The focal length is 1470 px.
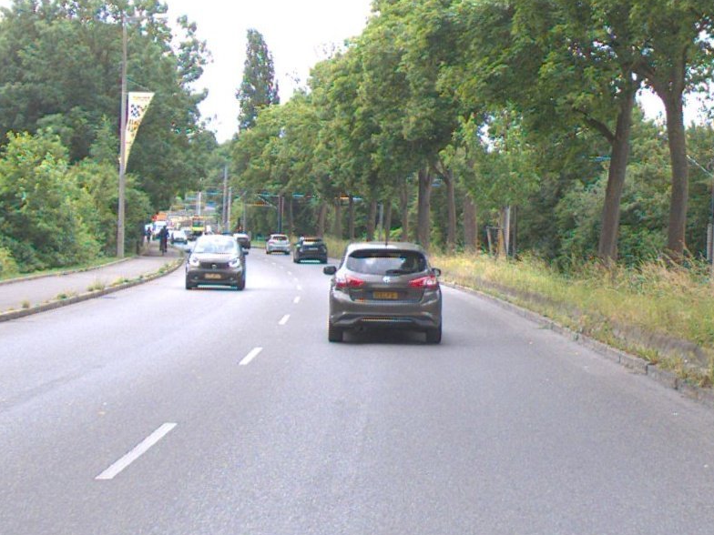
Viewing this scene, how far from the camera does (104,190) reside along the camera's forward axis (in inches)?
2936

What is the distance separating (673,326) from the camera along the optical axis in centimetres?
1956

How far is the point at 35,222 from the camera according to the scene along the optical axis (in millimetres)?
50478

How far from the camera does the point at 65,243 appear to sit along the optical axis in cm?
5252

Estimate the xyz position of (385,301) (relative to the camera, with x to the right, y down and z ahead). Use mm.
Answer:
(424, 476, 21687)

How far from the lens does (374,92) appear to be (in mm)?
65567

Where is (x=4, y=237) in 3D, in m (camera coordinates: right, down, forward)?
(-11.53, -0.94, 49.44)

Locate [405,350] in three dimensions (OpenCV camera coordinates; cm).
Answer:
(70, 114, 2109)

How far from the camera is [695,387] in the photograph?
15457 mm

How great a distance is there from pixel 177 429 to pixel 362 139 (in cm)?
6076

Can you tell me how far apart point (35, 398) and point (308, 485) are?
5.89 m

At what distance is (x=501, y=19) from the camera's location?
28.3 metres

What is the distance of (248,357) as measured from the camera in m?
19.9

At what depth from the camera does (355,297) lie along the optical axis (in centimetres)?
2192

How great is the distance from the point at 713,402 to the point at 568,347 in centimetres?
793
